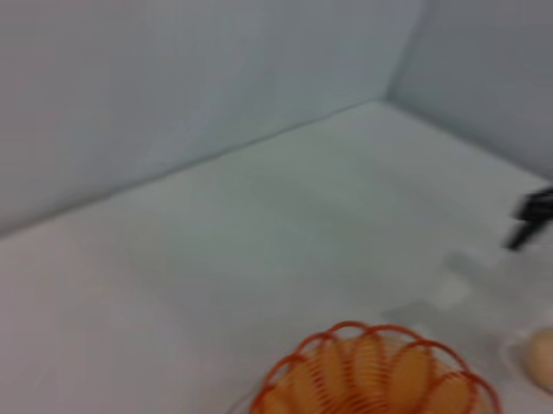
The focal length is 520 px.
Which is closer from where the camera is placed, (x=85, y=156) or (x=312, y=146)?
(x=85, y=156)

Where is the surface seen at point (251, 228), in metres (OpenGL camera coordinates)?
(-0.018, -0.017, -0.480)

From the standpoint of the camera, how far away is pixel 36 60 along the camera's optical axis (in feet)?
1.134

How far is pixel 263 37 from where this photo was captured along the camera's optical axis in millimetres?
518

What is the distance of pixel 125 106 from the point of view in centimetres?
42.8

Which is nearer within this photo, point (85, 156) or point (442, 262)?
point (85, 156)

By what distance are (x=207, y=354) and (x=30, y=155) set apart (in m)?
0.192

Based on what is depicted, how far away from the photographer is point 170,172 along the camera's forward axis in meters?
0.523

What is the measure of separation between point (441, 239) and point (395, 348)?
245 millimetres

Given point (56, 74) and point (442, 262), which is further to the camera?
point (442, 262)

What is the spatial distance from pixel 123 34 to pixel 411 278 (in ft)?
1.050

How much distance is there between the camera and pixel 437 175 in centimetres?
69.0

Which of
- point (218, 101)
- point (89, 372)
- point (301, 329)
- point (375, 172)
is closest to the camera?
point (89, 372)

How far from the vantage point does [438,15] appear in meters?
0.792

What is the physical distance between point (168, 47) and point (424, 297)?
1.001 ft

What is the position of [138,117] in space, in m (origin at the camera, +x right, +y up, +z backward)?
(-0.112, 0.078, -0.447)

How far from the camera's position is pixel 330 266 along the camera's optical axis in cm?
46.6

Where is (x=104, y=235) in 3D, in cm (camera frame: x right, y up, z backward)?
(-13.2, -2.0, -41.9)

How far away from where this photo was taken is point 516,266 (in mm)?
558

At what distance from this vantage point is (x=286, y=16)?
52.7cm

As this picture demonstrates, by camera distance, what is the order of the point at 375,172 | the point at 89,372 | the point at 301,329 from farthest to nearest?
the point at 375,172, the point at 301,329, the point at 89,372

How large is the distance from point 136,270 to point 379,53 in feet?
1.696
